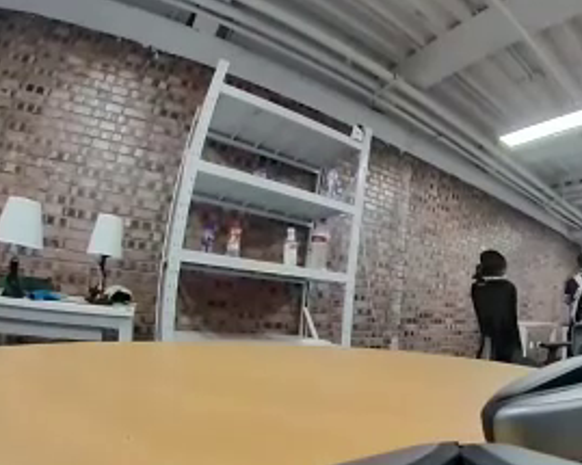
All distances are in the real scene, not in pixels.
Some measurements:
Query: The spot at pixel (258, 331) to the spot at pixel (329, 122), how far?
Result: About 5.8 ft.
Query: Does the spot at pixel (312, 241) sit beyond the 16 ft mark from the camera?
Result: No.
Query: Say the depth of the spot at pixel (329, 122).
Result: About 9.2 ft.
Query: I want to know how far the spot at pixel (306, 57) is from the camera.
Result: About 8.0 ft.
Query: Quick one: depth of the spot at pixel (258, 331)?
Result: About 7.6 ft.
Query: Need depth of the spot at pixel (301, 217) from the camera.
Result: About 8.0 ft.
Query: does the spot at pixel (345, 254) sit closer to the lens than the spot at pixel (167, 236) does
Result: No.
